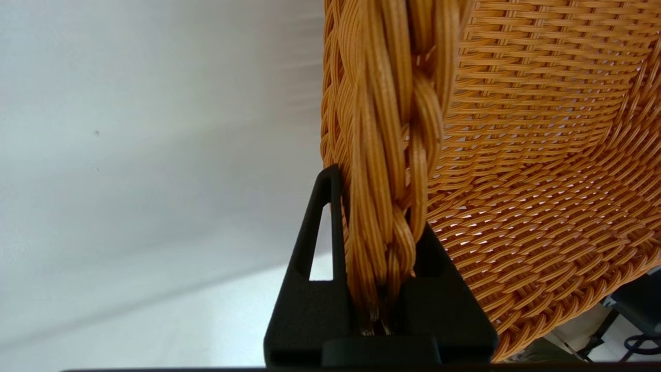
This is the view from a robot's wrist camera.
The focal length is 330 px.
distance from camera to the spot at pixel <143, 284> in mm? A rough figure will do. 219 mm
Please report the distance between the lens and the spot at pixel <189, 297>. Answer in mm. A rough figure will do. 239 mm
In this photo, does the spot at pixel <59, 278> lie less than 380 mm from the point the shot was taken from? yep
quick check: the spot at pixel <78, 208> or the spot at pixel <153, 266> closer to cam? the spot at pixel <78, 208>
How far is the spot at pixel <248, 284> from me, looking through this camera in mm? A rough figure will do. 254 mm
